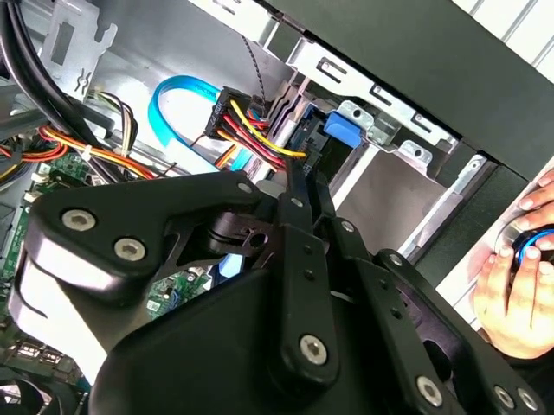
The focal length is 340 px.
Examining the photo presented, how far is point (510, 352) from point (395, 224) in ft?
1.09

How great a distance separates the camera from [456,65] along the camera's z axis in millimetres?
129

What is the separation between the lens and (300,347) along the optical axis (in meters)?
0.06

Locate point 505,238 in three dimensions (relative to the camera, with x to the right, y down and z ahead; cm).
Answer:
(25.0, 3.6, 37.0)

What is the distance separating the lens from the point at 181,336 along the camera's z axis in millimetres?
63

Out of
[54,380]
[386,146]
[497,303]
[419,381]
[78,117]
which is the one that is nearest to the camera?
[419,381]

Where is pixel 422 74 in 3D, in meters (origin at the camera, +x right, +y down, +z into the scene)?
(0.056, -0.050, 0.130)

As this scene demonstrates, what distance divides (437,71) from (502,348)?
0.42 m

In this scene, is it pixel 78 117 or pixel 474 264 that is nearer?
pixel 78 117

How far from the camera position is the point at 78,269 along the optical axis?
6.5cm

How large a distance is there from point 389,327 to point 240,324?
1.33 inches

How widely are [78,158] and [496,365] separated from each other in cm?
31.6

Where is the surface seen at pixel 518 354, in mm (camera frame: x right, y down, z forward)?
(294, 181, 411)

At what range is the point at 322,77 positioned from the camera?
133 mm

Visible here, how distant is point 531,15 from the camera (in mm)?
284

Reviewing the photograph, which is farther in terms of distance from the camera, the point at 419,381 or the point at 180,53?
the point at 180,53

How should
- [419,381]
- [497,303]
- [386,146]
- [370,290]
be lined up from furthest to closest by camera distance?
1. [497,303]
2. [386,146]
3. [370,290]
4. [419,381]

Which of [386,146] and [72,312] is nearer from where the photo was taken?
[72,312]

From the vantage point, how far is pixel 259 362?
0.215 ft

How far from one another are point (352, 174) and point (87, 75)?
187 mm

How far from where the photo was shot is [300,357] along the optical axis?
0.203 feet

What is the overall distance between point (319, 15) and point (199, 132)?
0.20 m

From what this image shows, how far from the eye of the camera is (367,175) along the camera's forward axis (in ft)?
0.95
